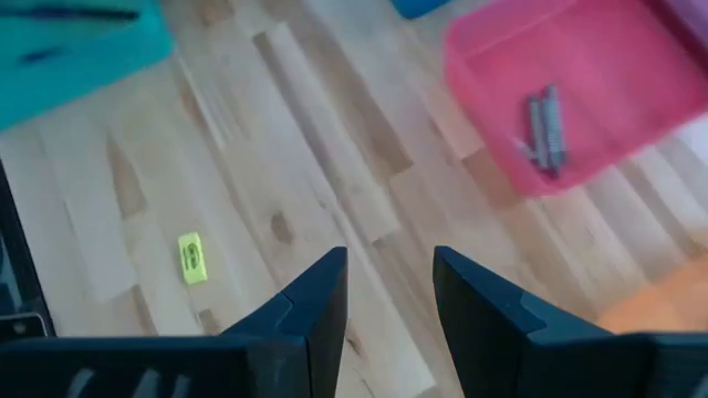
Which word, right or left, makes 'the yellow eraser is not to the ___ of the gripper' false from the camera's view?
Left.
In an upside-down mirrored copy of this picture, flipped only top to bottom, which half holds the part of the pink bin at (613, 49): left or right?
Right.
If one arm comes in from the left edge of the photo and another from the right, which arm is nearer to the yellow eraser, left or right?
Left.
